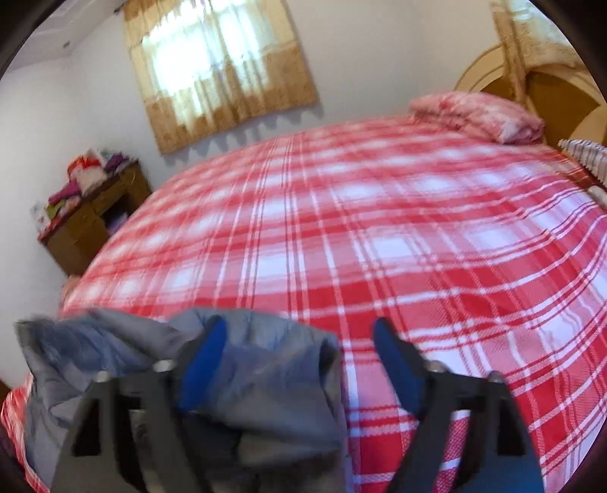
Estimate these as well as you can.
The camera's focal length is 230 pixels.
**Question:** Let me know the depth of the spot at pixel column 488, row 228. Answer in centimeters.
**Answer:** The range from the camera to the spot at pixel column 488, row 228 is 24.7 centimeters.

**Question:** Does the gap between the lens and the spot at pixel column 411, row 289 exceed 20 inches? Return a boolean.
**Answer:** False

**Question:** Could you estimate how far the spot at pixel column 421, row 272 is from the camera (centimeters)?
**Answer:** In this image, the depth of the spot at pixel column 421, row 272 is roughly 23.3 centimeters.

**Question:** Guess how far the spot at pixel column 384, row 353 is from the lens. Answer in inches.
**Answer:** Relative to the camera, the spot at pixel column 384, row 353 sits at a depth of 3.9 inches.

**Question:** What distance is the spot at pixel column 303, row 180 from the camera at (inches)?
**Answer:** Seen from the camera, the spot at pixel column 303, row 180 lies at a depth of 20.1 inches.

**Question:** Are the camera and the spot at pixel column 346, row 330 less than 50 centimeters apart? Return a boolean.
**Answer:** True

